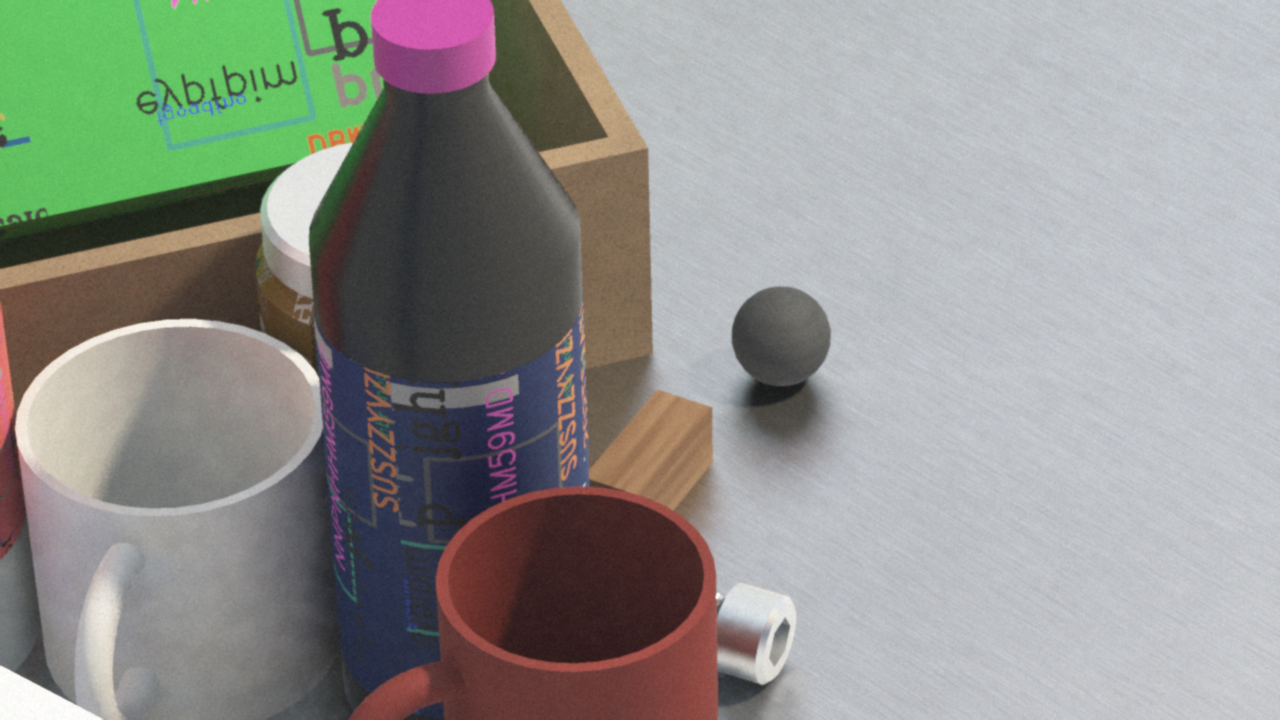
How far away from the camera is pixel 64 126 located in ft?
4.47

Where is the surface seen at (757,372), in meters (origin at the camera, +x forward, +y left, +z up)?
(1.363, -0.034, -0.004)

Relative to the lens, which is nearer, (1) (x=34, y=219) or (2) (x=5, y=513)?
(2) (x=5, y=513)

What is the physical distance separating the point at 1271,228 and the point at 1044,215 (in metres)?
0.07

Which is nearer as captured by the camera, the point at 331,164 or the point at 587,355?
the point at 331,164

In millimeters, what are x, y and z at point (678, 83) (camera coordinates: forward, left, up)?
(1495, -12, 88)

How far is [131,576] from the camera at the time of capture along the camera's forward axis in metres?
1.21

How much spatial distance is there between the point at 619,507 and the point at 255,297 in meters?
0.18

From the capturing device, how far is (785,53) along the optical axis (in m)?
1.51

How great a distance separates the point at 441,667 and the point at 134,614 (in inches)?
4.45

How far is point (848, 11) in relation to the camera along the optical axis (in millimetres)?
1525

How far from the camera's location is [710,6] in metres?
1.53

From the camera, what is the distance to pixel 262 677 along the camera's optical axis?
125.8 cm

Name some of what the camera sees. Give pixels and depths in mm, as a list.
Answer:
- ball (781, 336): 1355 mm
- block (659, 451): 1321 mm

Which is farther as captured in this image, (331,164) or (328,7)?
(328,7)

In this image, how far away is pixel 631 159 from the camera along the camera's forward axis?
1.34m

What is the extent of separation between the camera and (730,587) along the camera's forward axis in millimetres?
1306
